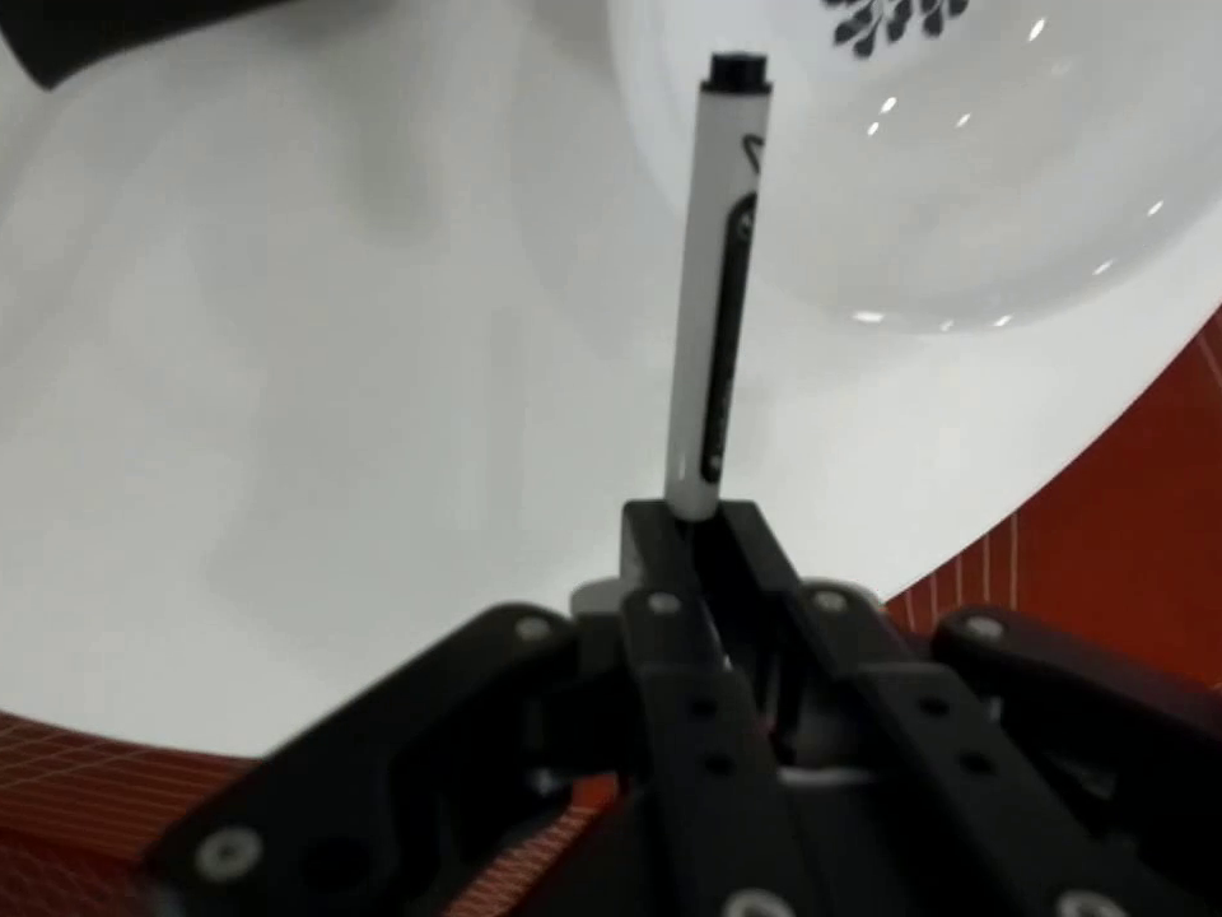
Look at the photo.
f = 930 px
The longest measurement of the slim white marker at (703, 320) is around 7.5 cm.
